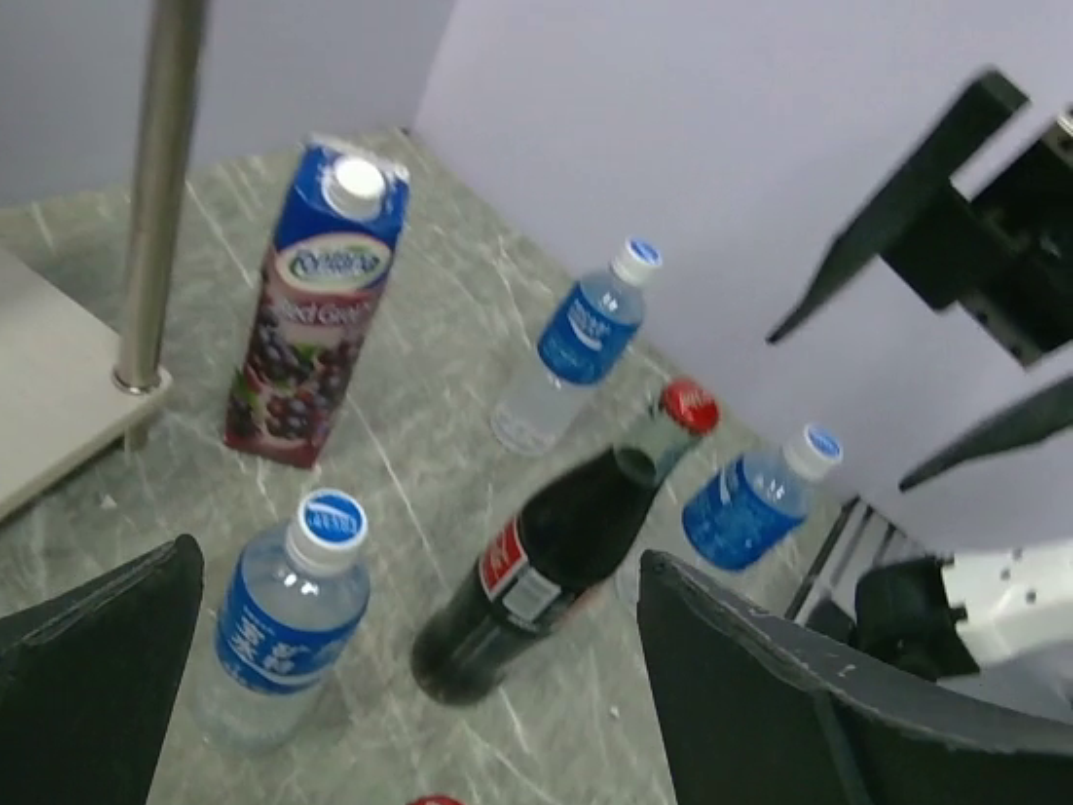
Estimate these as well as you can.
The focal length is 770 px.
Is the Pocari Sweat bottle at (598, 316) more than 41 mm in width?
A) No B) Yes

B

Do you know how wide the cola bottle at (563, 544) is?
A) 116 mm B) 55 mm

B

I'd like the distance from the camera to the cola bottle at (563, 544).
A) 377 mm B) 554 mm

A

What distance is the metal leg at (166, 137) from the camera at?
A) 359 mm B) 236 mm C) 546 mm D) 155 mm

A

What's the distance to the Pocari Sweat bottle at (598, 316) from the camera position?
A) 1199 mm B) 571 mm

B

